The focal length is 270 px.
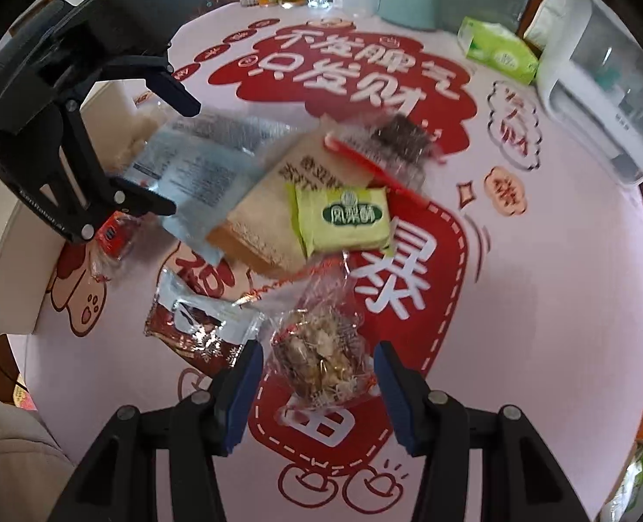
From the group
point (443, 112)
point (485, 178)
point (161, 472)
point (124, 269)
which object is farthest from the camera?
point (443, 112)

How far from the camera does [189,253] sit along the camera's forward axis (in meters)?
0.181

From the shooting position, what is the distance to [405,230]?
0.605ft

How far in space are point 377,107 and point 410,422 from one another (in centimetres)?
26.3

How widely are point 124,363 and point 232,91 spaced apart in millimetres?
295

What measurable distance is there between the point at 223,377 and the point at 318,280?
0.091 m

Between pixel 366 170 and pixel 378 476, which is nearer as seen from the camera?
pixel 378 476

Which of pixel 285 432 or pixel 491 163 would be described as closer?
pixel 285 432

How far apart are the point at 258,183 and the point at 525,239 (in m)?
0.222

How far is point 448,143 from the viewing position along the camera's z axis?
216mm

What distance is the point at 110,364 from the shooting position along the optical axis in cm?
15.2

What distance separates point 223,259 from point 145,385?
114 millimetres

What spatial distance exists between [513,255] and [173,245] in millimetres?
273

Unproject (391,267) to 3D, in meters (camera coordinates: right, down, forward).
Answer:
(0.047, 0.004, 0.175)

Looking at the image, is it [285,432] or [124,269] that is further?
[124,269]

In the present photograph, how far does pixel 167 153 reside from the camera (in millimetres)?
182

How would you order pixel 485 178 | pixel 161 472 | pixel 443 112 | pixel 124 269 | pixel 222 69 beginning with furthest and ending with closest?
pixel 222 69 → pixel 443 112 → pixel 485 178 → pixel 124 269 → pixel 161 472

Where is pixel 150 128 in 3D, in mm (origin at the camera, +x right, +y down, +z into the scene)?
(-169, -136, 200)

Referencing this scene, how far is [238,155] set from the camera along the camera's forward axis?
6.92 inches

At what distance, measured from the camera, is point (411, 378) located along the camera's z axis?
3.43 inches

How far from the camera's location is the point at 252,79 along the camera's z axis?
25.6cm

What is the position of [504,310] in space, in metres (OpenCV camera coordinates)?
(0.139, 0.035, 0.163)

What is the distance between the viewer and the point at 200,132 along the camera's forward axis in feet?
0.601
